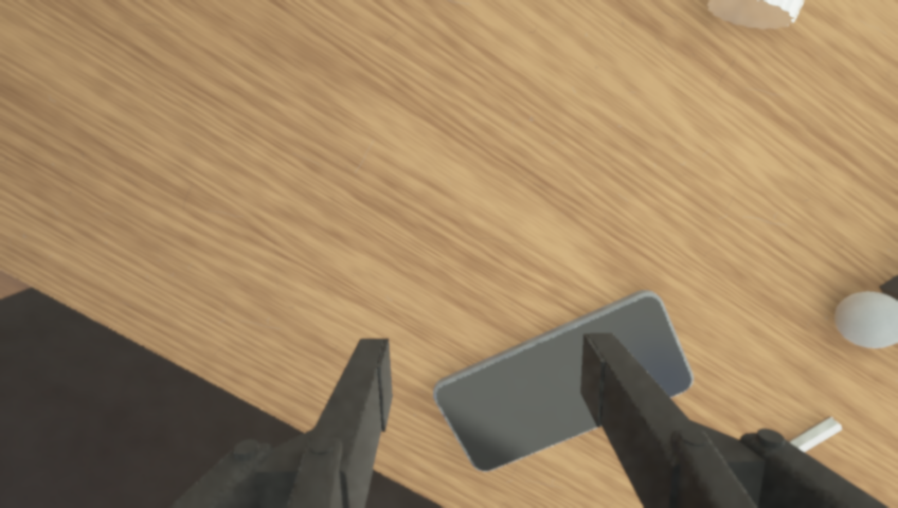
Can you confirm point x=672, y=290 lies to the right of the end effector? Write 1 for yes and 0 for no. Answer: 1
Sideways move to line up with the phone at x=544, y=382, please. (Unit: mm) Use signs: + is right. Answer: +47
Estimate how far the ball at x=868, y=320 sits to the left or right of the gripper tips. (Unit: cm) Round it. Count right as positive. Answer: +22
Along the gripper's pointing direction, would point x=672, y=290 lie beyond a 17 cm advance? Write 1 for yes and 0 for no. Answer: 0
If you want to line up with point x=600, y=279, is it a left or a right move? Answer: right
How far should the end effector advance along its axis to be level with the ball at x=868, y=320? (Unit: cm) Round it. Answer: 10
